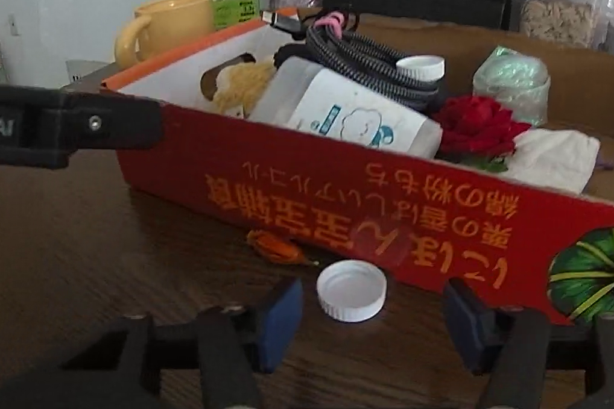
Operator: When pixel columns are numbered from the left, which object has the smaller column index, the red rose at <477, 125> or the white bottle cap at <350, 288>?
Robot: the white bottle cap
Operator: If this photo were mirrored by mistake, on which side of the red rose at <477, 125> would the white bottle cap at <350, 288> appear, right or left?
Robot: right
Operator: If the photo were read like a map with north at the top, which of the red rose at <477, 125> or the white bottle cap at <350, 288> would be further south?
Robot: the white bottle cap
